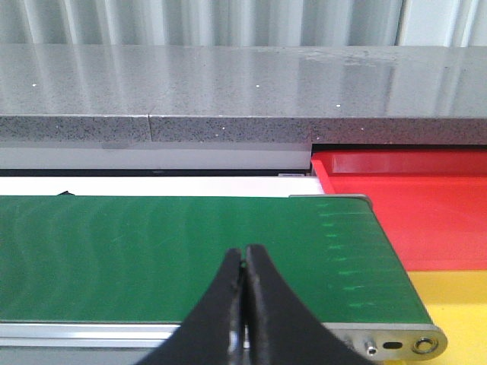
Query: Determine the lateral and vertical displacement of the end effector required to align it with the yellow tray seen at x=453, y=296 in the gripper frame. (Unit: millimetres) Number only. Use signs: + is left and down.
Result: (-182, 145)
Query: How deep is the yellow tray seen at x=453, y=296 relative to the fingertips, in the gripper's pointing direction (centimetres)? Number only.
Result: 17.5
